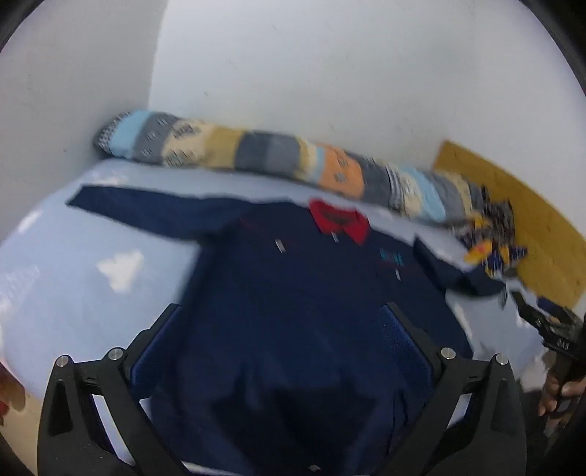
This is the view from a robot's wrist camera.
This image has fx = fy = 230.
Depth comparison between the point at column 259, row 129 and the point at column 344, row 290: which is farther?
point at column 259, row 129
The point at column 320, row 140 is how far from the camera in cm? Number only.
117.1
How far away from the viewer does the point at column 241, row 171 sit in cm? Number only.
75.3
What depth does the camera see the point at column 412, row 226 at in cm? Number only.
73.2
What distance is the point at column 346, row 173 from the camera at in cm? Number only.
75.7
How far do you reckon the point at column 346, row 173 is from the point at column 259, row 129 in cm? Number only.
62.1
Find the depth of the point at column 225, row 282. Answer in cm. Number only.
33.3
